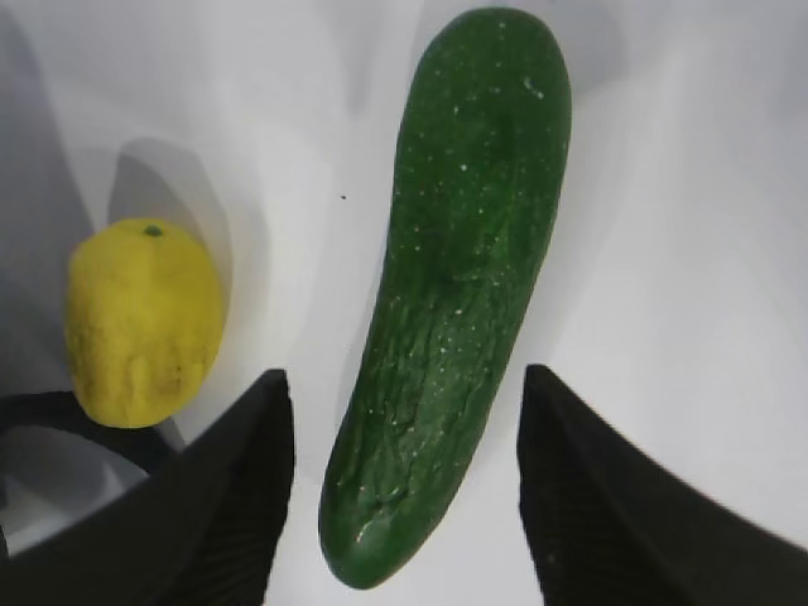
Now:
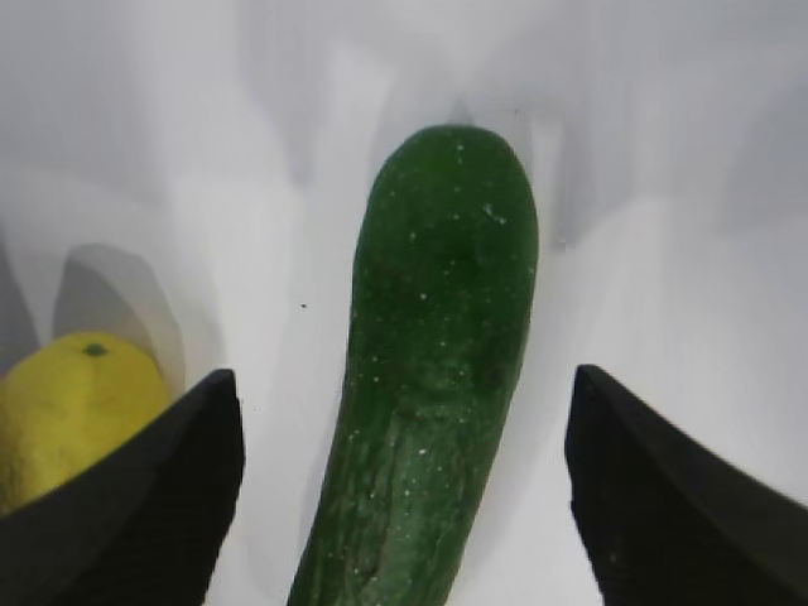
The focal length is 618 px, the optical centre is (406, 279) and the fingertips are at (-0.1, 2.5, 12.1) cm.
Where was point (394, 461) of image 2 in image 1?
[432, 322]
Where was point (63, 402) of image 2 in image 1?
[126, 275]
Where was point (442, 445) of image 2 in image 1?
[476, 306]
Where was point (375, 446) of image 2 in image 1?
[415, 309]
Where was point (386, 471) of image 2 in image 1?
[425, 332]
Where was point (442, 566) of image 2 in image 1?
[472, 419]
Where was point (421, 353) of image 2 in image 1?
[459, 221]
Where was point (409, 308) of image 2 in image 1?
[450, 179]
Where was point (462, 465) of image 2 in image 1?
[494, 326]
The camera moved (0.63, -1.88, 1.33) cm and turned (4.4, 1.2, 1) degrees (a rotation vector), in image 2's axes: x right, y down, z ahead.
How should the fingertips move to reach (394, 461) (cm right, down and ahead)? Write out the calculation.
Match in image 1: (432, 322)
Lens distortion: small
With the camera's turn undone = (432, 322) rotated by (-4.4, -1.2, -1) degrees = (420, 370)
Shift in y = 370 - 461 = -91 px
Pixels from centre = 370 - 279 = 91 px
Depth = (focal length * move down - pixels from centre * move ahead) / shift = (618 * (-1.88) - 91 * 1.33) / (-91) = (-1161.84 - 121.03) / (-91) = -1282.87 / (-91) = 14.1 cm
Right of the camera = (x - centre x) * depth / focal length = (394 - 406) * 14.1 / 618 = -0.3 cm
Down from the camera = (y - centre y) * depth / focal length = (461 - 279) * 14.1 / 618 = 4.2 cm
From the fingertips = (right, down, depth) - fingertips = (-0.3, 4.2, 14.1) - (-0.1, 2.5, 12.1) = (-0.2, 1.7, 2.0) cm
Between the fingers? no
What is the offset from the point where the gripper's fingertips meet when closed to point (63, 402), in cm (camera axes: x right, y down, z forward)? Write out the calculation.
Match in image 1: (126, 275)
Lens distortion: small
With the camera's turn undone = (126, 275) rotated by (-4.4, -1.2, -1) degrees = (110, 328)
Shift in y = 328 - 402 = -74 px
Pixels from centre = 328 - 279 = 49 px
Depth = (focal length * move down - pixels from centre * move ahead) / shift = (618 * (-1.88) - 49 * 1.33) / (-74) = (-1161.84 - 65.17) / (-74) = -1227.01 / (-74) = 16.6 cm
Right of the camera = (x - centre x) * depth / focal length = (63 - 406) * 16.6 / 618 = -9.2 cm
Down from the camera = (y - centre y) * depth / focal length = (402 - 279) * 16.6 / 618 = 3.3 cm
From the fingertips = (right, down, depth) - fingertips = (-9.2, 3.3, 16.6) - (-0.1, 2.5, 12.1) = (-9.1, 0.8, 4.5) cm
Between the fingers? no
